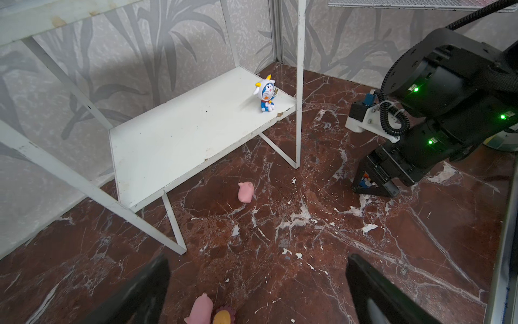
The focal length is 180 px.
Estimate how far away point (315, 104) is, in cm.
55.0
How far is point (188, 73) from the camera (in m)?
0.574
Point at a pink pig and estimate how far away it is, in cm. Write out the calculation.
Position in the image: (245, 193)
Edge pixels: (245, 202), (246, 182)
Span in pixels = √((246 − 245)² + (202 − 182)²) = 20 px
Physical span ≈ 4.0 cm
Distance from the camera = focal length × physical span / span in pixels = 180 × 4.0 / 20 = 36.0 cm
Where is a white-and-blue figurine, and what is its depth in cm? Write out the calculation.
Position in the image: (267, 90)
Edge pixels: (261, 81), (274, 108)
Span in pixels = √((274 − 261)² + (108 − 81)²) = 30 px
Physical span ≈ 4.5 cm
Distance from the camera = focal length × physical span / span in pixels = 180 × 4.5 / 30 = 27.0 cm
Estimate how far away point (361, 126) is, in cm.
31.5
